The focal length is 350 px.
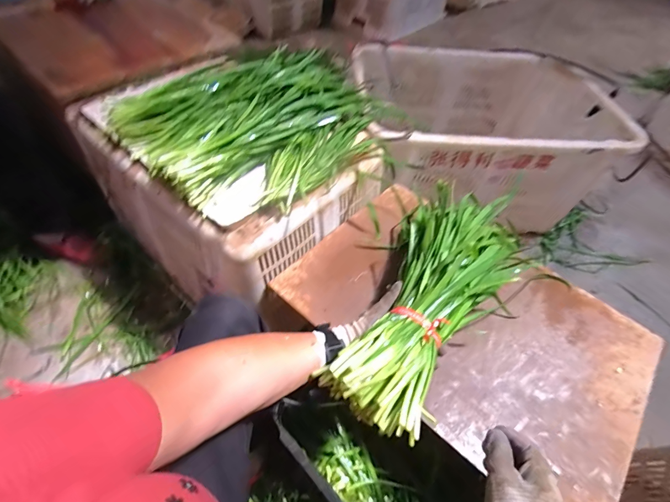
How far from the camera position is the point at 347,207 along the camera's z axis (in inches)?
26.93

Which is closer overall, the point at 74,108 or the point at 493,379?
the point at 493,379

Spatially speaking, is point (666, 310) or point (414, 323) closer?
point (414, 323)

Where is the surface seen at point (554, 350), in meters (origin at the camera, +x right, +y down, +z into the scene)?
(0.346, 0.156, 0.547)

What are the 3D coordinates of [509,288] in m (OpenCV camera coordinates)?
(0.301, 0.064, 0.599)

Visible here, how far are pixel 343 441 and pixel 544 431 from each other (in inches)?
11.72

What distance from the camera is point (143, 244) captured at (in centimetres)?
87.4

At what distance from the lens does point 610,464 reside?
450 millimetres

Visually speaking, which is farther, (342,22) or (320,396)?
(342,22)

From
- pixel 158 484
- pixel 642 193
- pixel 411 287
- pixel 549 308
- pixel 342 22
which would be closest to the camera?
pixel 158 484

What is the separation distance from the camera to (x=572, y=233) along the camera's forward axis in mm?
1109

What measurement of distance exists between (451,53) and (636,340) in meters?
0.94

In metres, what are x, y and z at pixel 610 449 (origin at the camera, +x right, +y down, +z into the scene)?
(0.365, 0.263, 0.458)

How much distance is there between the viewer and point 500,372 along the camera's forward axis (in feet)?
1.71

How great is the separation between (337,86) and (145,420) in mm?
722

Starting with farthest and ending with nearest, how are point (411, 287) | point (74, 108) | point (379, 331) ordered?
point (74, 108) > point (411, 287) > point (379, 331)

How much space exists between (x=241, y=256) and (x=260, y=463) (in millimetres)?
358

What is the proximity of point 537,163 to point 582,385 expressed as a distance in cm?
53.3

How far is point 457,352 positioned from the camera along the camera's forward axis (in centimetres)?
52.9

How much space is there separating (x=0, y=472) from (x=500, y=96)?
4.575 feet

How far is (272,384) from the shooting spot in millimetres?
386

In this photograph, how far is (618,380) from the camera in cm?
52.4

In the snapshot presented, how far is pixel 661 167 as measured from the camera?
137.5 cm
